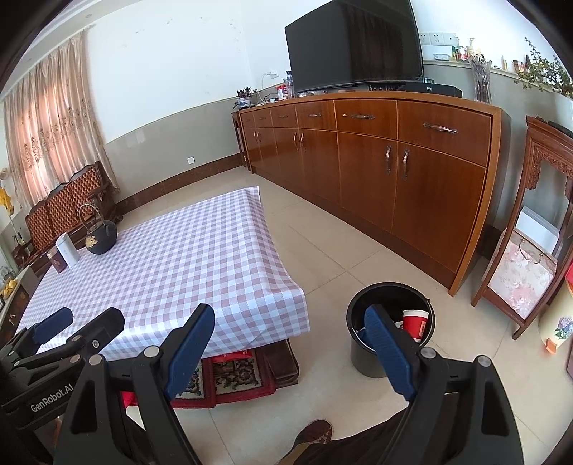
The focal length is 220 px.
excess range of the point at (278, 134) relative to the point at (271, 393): 1.03 m
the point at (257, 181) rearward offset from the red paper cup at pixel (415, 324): 1.71 m
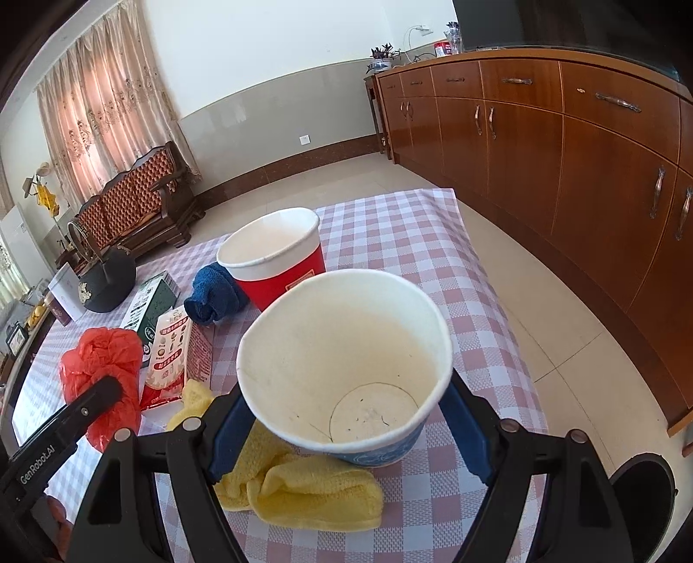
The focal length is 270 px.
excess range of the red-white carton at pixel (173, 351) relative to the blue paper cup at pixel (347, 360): 0.05 m
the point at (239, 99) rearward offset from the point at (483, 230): 0.68 m
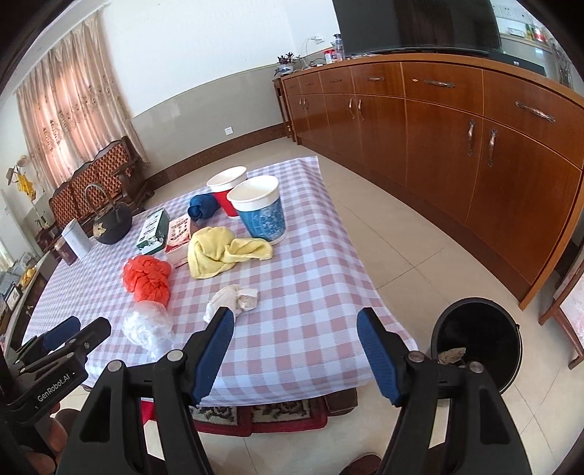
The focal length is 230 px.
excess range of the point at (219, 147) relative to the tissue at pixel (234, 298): 2.15 m
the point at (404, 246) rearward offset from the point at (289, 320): 0.63 m
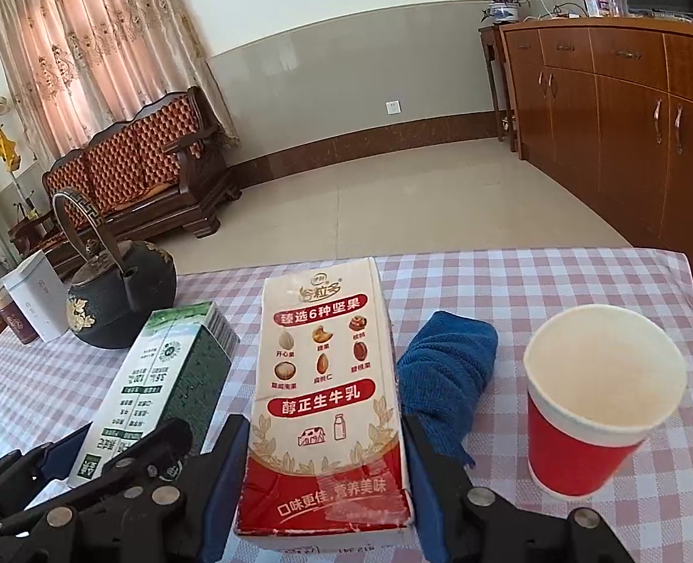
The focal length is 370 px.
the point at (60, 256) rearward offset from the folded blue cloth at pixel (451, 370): 1.80 m
